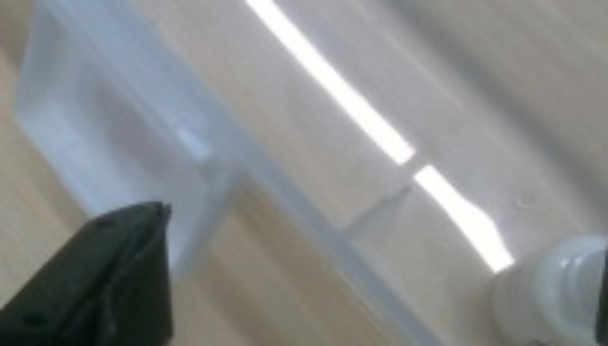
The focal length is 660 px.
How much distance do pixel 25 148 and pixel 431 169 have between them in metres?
0.146

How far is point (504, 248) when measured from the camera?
22.5 cm

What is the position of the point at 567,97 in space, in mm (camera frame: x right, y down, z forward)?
(97, -28, 239)

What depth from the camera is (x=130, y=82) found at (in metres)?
0.136

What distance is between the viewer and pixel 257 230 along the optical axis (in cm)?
22.9

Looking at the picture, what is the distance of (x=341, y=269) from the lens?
22.4 cm

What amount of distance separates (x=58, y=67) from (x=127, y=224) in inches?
3.86

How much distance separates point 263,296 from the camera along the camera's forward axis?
22.2 centimetres

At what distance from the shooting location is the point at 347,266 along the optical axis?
224 mm

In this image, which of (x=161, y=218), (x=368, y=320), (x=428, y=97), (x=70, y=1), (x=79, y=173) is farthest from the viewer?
(x=428, y=97)

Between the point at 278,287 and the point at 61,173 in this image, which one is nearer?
the point at 61,173

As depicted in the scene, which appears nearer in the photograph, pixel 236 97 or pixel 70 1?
pixel 70 1

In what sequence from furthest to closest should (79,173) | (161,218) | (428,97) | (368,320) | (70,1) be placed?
(428,97)
(368,320)
(79,173)
(70,1)
(161,218)

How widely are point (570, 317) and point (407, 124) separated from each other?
9.3cm

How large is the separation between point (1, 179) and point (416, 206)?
0.485 ft

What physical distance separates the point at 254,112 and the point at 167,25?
48mm

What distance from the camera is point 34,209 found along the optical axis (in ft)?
0.760

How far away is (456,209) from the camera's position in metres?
0.229

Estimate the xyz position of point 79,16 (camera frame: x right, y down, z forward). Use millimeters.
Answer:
(-47, -33, 140)

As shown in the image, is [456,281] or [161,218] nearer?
[161,218]

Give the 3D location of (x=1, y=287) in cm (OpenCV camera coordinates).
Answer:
(-10.3, 3.9, 22.5)

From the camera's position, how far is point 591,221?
0.227 m

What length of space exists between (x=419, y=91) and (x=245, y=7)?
73 mm
